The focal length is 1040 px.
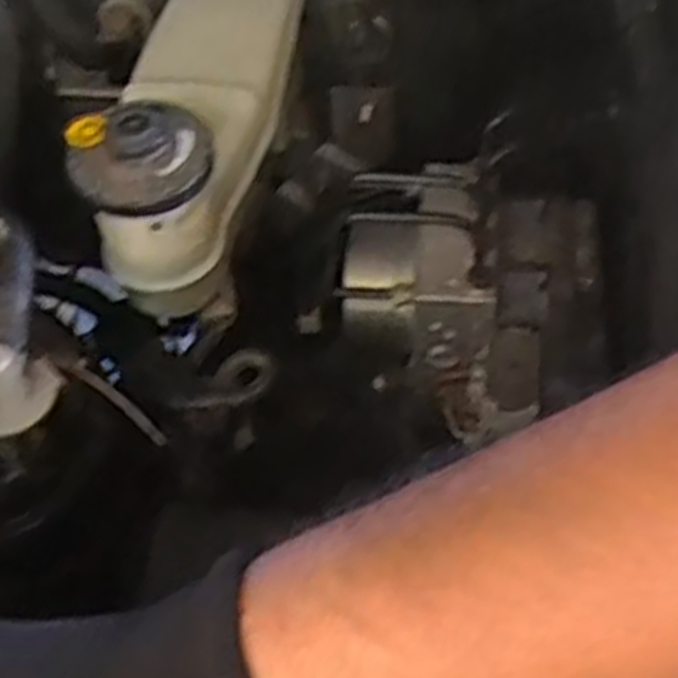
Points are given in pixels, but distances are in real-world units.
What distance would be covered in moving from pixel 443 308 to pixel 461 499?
0.784 ft

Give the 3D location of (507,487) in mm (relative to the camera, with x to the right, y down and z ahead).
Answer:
(37, 32, 226)

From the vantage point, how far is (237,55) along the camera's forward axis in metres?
0.492

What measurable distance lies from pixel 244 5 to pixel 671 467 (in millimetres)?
372

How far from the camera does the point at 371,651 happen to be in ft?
0.733

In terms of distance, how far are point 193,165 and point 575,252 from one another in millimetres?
186

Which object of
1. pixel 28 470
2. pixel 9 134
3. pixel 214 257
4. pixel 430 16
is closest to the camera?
pixel 28 470

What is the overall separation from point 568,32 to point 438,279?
189 millimetres

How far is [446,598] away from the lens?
0.725 feet

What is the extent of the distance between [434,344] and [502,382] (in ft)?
0.154

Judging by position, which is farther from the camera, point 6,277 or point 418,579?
point 6,277

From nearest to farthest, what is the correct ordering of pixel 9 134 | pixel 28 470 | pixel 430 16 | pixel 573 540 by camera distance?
pixel 573 540
pixel 28 470
pixel 9 134
pixel 430 16

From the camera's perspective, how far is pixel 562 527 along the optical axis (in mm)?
218

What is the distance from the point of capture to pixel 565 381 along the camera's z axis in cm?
43.0

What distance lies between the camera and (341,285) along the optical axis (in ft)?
1.611

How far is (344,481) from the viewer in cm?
61.8

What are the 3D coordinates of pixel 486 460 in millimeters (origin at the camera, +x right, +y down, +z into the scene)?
(33, 27, 235)

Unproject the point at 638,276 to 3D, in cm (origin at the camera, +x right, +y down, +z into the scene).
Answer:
(11.5, -2.4, 39.9)

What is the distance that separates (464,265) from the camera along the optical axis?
0.457 metres

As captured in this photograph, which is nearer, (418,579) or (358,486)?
(418,579)

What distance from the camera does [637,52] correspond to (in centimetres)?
55.0

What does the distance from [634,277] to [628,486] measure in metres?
0.205
